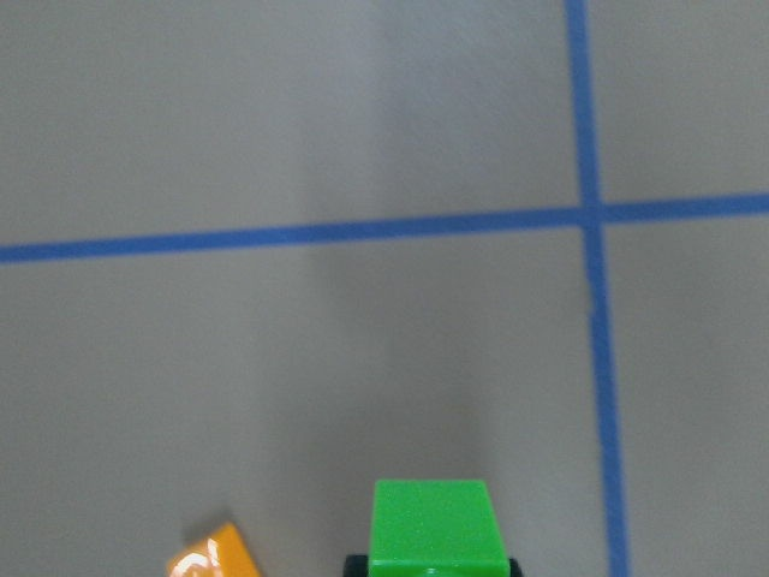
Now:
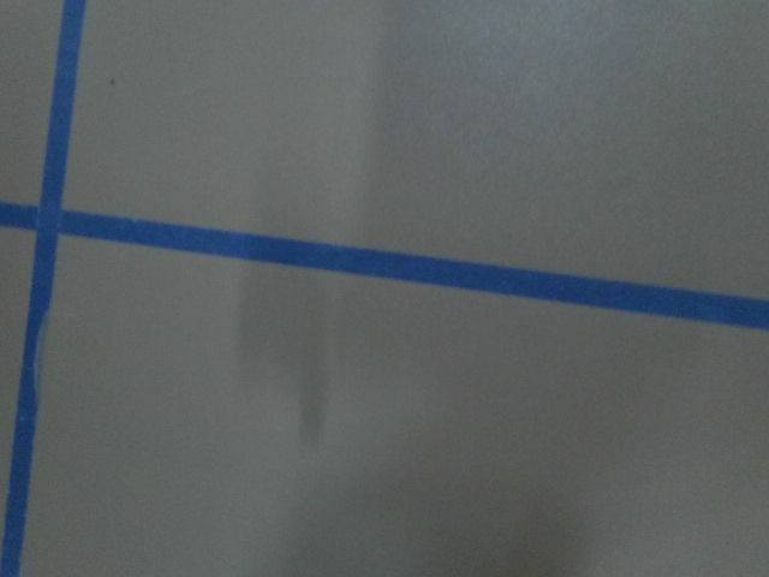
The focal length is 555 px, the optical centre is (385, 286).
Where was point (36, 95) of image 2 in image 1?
out of view
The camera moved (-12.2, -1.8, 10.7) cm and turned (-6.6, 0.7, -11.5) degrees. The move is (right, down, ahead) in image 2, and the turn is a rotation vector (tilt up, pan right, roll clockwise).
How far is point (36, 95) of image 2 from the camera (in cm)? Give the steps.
Same point in image 1: out of view, so can't triangulate
Estimated depth ≈ 22.7 cm
